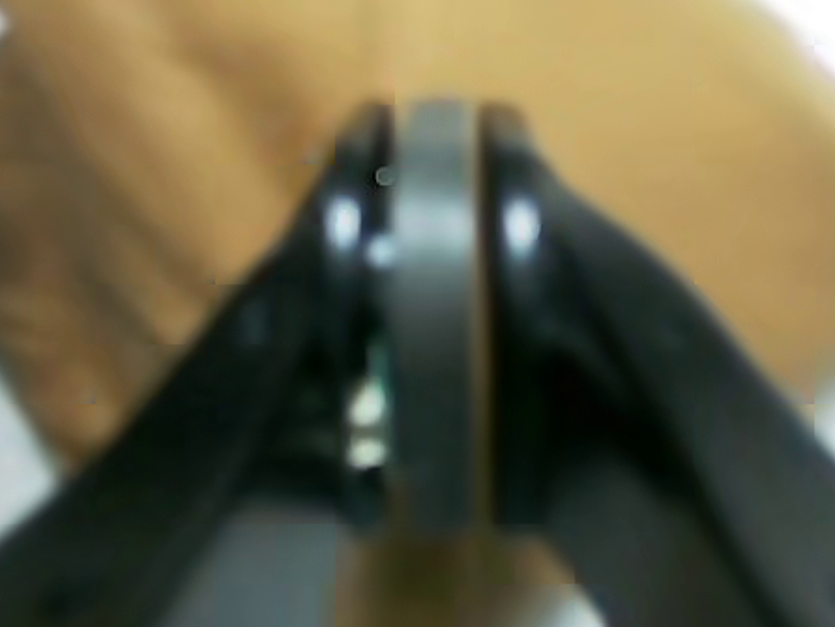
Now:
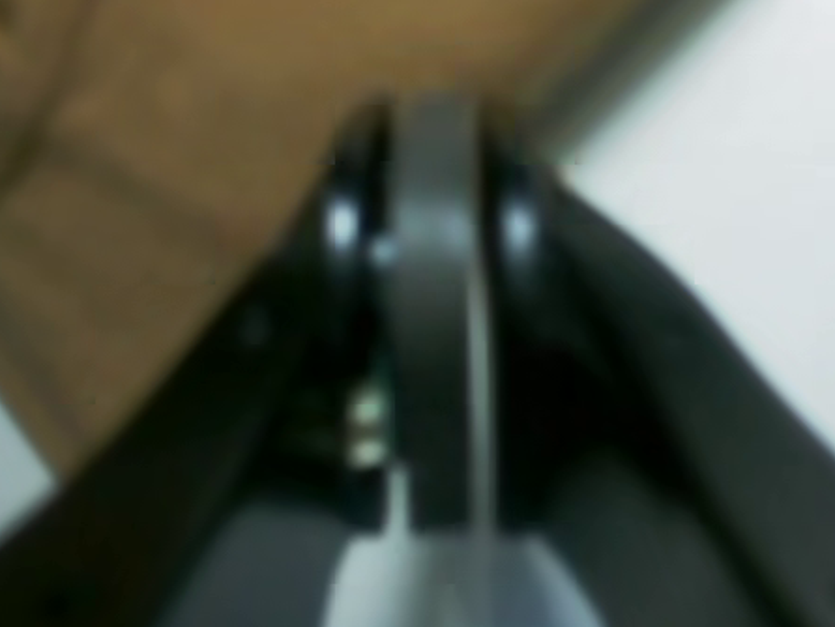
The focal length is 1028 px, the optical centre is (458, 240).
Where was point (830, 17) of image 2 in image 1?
out of view
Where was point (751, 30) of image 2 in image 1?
out of view
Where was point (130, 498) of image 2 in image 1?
on the gripper
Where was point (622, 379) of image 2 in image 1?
on the gripper
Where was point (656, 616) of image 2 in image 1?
on the gripper
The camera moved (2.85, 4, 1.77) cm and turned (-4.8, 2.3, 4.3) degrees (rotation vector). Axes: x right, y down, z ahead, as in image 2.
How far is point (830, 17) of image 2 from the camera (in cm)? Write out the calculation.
Match in image 1: out of view, so can't triangulate
Estimated depth: about 15.6 cm
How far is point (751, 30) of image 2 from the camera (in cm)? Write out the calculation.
Match in image 1: out of view, so can't triangulate
Estimated depth: about 16.0 cm
